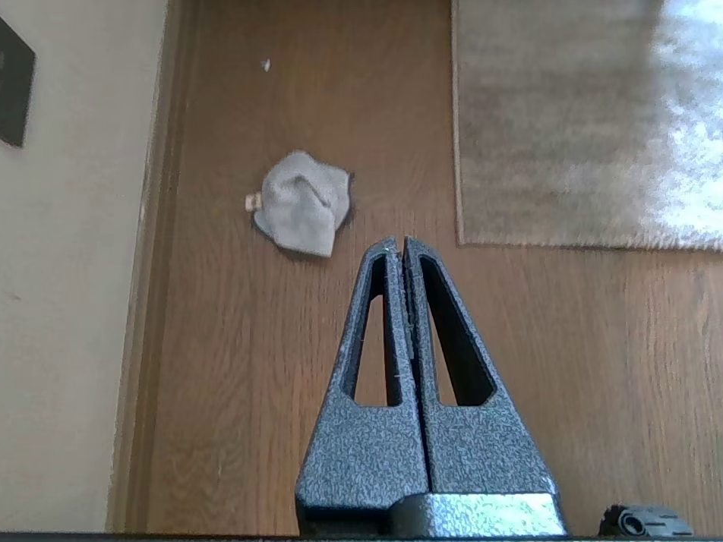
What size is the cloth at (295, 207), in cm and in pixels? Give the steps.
Actual size ≈ 12.9 cm
Edge pixels: (279, 248), (316, 159)
Size in pixels = √((316 − 279)² + (248 − 159)²) = 96 px
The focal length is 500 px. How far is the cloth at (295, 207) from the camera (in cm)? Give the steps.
Distance from the camera = focal length × actual size ÷ size in pixels = 500 × 12.9 ÷ 96 = 67.2 cm
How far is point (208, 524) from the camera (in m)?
0.62
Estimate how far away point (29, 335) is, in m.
0.41
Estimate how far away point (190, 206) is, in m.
0.70
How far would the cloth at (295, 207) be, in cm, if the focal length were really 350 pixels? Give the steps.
Distance from the camera = focal length × actual size ÷ size in pixels = 350 × 12.9 ÷ 96 = 47.0 cm
